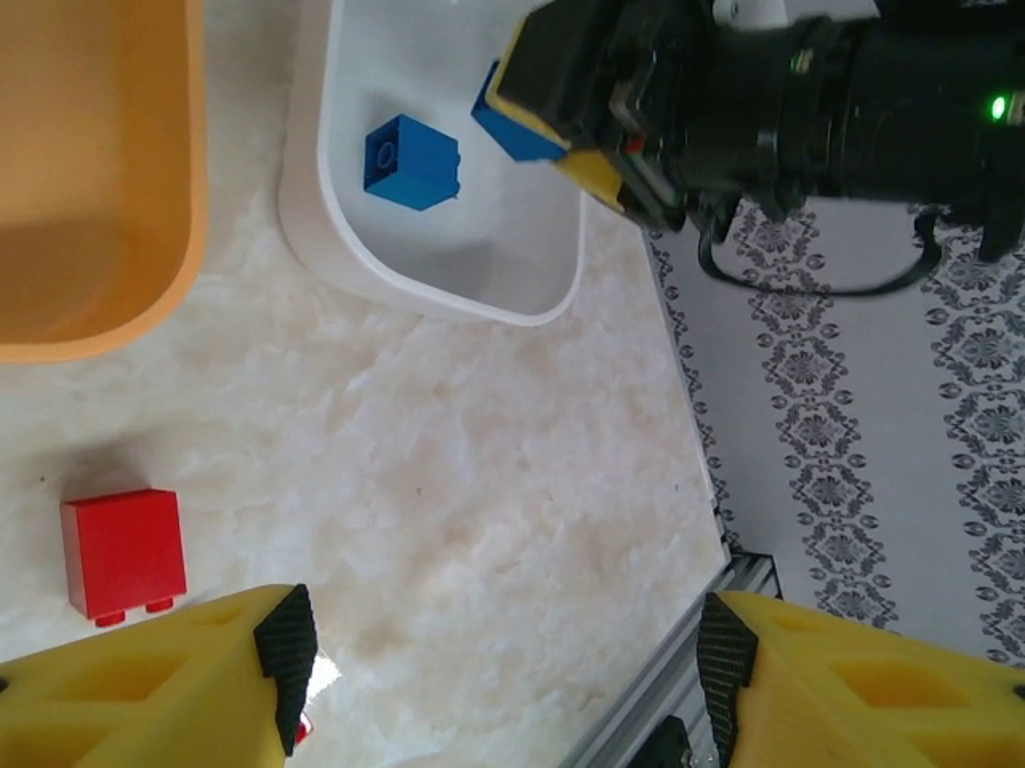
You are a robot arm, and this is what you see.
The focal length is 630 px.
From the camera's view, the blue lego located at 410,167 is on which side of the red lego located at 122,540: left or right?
right
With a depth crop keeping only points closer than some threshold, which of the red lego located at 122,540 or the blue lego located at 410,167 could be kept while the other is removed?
the red lego
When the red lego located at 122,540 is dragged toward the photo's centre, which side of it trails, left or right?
left
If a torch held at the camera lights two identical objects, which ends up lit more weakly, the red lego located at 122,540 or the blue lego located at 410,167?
the blue lego
